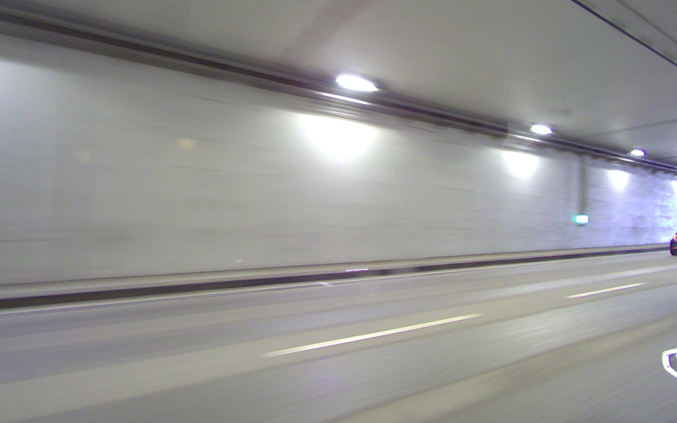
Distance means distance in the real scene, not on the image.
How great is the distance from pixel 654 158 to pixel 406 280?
72.1 feet

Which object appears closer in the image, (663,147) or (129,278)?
(129,278)

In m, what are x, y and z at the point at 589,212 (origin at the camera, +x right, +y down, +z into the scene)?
(12.30, 0.04, 17.08)

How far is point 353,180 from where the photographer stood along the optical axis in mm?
10103

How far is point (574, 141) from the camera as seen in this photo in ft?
53.2

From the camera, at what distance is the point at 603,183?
705 inches

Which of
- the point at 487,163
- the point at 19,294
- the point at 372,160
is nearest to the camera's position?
the point at 19,294

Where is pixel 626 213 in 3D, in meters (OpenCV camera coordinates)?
(15.83, 0.09, 19.17)

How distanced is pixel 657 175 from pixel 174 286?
2747 centimetres

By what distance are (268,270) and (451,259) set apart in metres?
6.01

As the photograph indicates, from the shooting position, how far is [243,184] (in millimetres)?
8458

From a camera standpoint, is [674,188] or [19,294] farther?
[674,188]

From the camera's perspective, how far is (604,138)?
15.8 m

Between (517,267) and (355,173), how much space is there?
18.6ft

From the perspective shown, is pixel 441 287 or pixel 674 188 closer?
pixel 441 287

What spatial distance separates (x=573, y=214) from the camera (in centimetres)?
1630

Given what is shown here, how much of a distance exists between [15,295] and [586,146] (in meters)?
21.5

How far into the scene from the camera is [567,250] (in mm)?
14504

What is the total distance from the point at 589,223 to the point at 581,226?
78 centimetres

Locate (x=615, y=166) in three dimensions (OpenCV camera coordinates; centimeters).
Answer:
(1483, -232, 1867)

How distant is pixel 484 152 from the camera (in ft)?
43.2

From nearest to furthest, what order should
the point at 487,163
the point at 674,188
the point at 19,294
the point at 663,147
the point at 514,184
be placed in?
the point at 19,294
the point at 487,163
the point at 514,184
the point at 663,147
the point at 674,188

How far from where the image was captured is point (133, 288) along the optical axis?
699 cm
